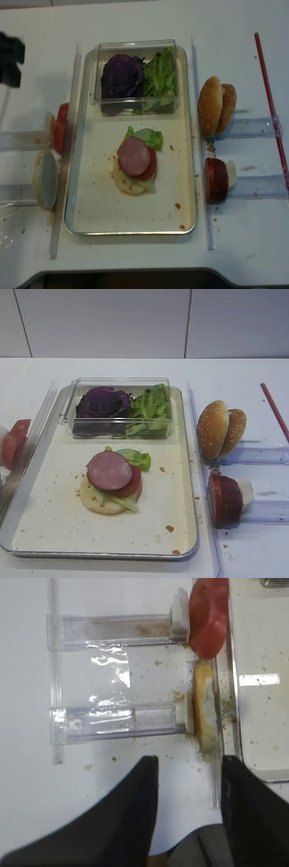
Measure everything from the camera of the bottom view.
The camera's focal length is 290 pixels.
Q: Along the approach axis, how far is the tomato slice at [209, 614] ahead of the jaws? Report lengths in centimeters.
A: 19.8 cm
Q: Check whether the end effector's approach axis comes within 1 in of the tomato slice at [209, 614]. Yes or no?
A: no
